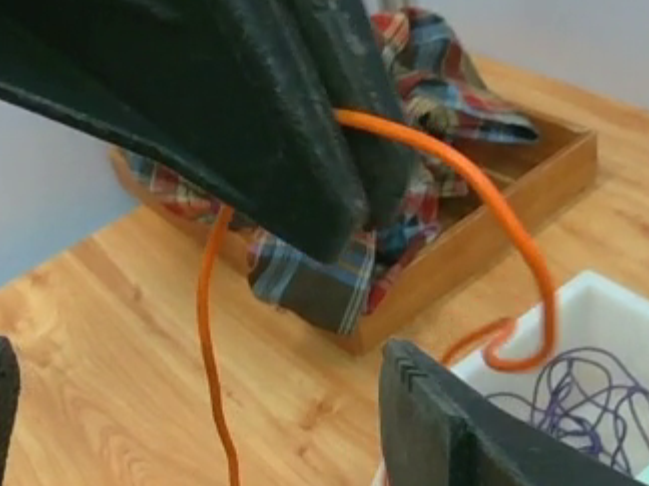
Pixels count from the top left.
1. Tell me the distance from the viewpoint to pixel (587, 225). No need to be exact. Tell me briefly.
Somewhere near 0.68 meters.
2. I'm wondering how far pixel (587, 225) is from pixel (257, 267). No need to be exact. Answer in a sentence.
I'd say 0.28 meters.
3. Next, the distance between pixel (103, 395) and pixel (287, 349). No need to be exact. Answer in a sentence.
My estimate is 0.14 meters.
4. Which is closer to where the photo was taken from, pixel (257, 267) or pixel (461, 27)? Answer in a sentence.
The closer one is pixel (257, 267).
